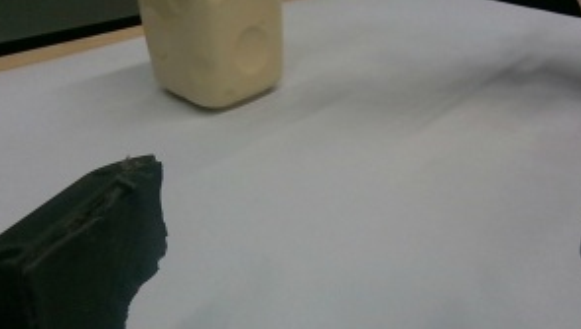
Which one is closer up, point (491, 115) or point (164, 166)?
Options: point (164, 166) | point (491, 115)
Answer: point (164, 166)
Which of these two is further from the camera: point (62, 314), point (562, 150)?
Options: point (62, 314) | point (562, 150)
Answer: point (562, 150)
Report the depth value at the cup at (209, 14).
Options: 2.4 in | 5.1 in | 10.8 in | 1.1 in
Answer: 10.8 in
